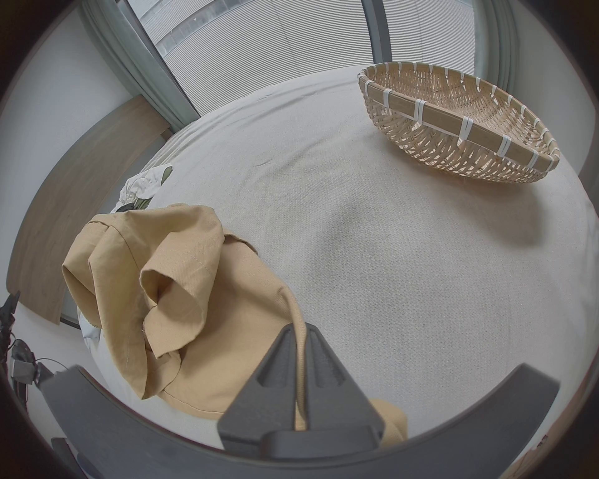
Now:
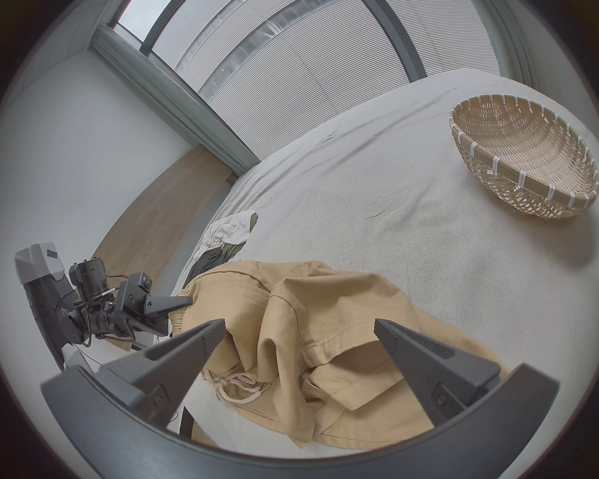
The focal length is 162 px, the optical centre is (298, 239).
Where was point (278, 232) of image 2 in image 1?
[180, 184]
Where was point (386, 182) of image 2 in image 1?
[288, 134]
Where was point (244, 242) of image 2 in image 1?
[152, 197]
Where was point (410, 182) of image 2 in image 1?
[309, 134]
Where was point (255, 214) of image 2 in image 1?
[171, 168]
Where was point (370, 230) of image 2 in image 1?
[251, 177]
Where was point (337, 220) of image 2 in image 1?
[228, 169]
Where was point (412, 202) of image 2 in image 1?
[301, 150]
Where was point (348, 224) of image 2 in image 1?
[235, 173]
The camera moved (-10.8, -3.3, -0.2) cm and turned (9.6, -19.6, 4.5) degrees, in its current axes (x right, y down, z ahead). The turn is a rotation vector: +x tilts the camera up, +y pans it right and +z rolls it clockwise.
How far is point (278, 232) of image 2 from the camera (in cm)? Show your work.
Same point in image 1: (180, 184)
Lens distortion: too large to triangulate
Estimated depth ≈ 41.5 cm
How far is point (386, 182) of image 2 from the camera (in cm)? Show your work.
Same point in image 1: (288, 134)
Lens distortion: too large to triangulate
Estimated depth ≈ 27.8 cm
